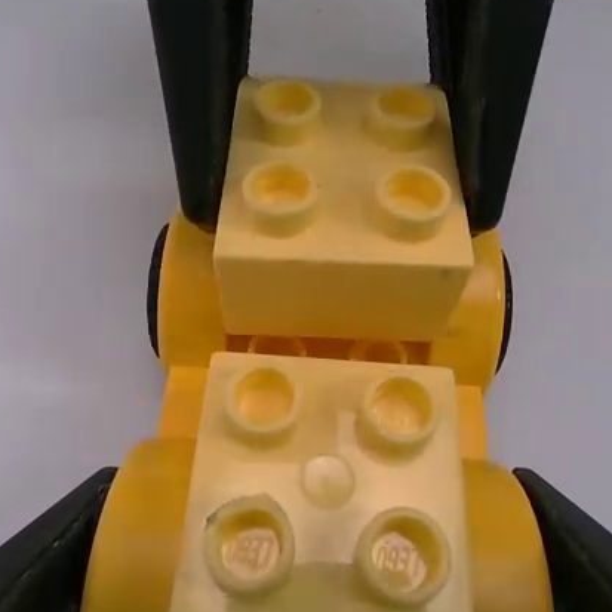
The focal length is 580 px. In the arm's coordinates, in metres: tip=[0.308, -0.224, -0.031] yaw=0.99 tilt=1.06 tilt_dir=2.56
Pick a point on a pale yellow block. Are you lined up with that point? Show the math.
Pale yellow block: pixel (326, 485)
Where the gripper would land, going straight down: (309, 502)
Gap right in the image ≈ 0.002 m
Gap up in the image ≈ -0.007 m (as if seen from straight overhead; perspective puts the point's pixel above the landing spot)
Image right, in the arm's axes = (cos(yaw), sin(yaw)) = (cos(0.99), sin(0.99)) = (0.549, 0.836)
Image up, in the arm's axes = (-sin(yaw), cos(yaw)) = (-0.836, 0.549)
Move = gap right * image right + gap up * image up = 0.002 * (0.549, 0.836) + (-0.007) * (-0.836, 0.549) = (0.007, -0.002) m
Goal = tip + move = (0.308, -0.224) + (0.007, -0.002) = (0.315, -0.226) m
Distance to move = sqrt(0.007^2 + (-0.002)^2) = 0.007 m
Lined up (within 0.02 m)? 0.007 < 0.02, so yes
